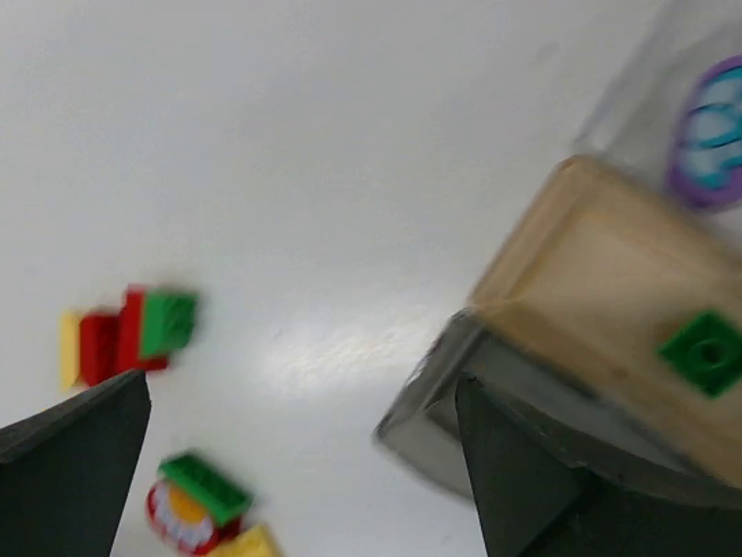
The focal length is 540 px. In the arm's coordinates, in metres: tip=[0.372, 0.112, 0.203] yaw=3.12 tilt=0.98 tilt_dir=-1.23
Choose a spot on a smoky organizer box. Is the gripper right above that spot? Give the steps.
Smoky organizer box: at (419, 418)
Where the gripper would land: (431, 360)
Error right in the image ≈ -0.023 m
Error up in the image ≈ -0.039 m
Image right, in the arm's axes = (cos(yaw), sin(yaw)) = (cos(3.12), sin(3.12)) = (-1.000, 0.022)
Image up, in the arm's axes = (-sin(yaw), cos(yaw)) = (-0.022, -1.000)
Move = error right × image right + error up × image up = -0.023 × (-1.000, 0.022) + (-0.039) × (-0.022, -1.000) = (0.024, 0.038) m
Goal = tip + move = (0.372, 0.112) + (0.024, 0.038) = (0.396, 0.150) m
Distance to move = √(0.024² + 0.038²) = 0.045 m
Lined up (within 0.02 m)? 0.045 ≥ 0.02, so no
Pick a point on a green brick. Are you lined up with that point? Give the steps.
Green brick: at (704, 351)
Where the gripper would land: (431, 360)
Error right in the image ≈ 0.117 m
Error up in the image ≈ 0.007 m
Image right, in the arm's axes = (cos(yaw), sin(yaw)) = (cos(3.12), sin(3.12)) = (-1.000, 0.022)
Image up, in the arm's axes = (-sin(yaw), cos(yaw)) = (-0.022, -1.000)
Move = error right × image right + error up × image up = 0.117 × (-1.000, 0.022) + 0.007 × (-0.022, -1.000) = (-0.117, -0.004) m
Goal = tip + move = (0.372, 0.112) + (-0.117, -0.004) = (0.255, 0.108) m
Distance to move = √((-0.117)² + (-0.004)²) = 0.117 m
Lined up (within 0.02 m)? 0.117 ≥ 0.02, so no
